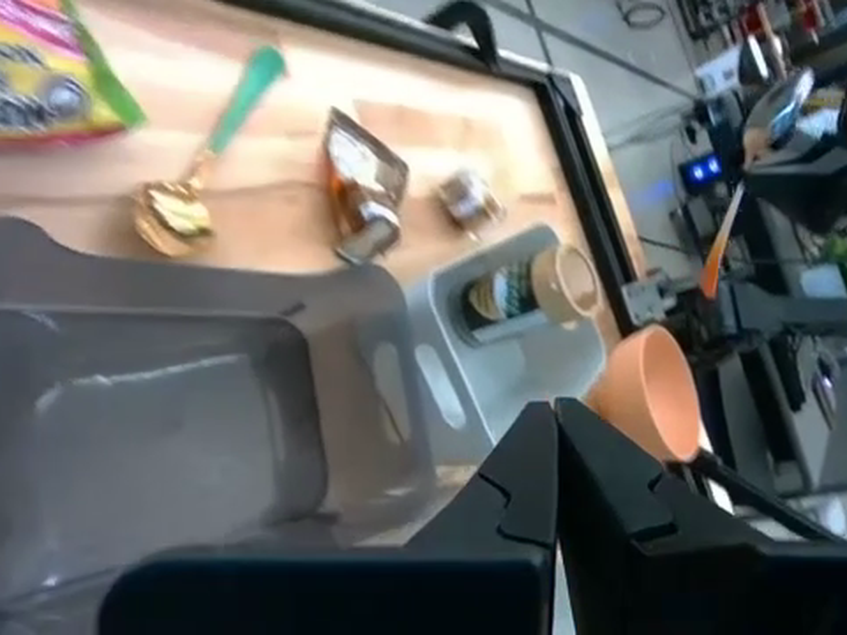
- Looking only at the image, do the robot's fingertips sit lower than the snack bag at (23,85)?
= yes
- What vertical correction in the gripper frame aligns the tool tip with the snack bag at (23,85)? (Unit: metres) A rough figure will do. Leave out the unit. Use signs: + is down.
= -0.07
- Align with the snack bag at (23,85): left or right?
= left
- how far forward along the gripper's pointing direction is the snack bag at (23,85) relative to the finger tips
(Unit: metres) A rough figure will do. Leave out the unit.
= 0.17
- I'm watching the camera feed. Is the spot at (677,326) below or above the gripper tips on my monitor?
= above
